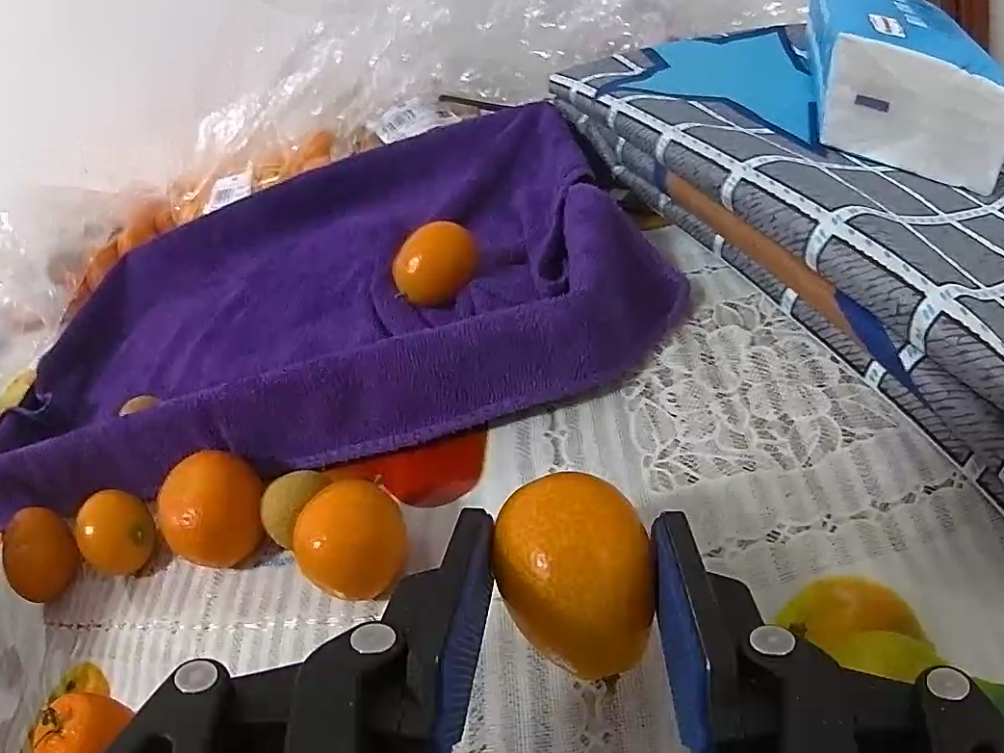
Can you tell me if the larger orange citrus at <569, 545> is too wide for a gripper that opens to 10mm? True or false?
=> true
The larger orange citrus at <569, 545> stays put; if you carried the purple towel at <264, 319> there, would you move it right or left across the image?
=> right
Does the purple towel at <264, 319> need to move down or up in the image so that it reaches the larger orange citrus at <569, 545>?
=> down
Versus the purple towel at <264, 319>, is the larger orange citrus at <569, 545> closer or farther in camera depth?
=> closer
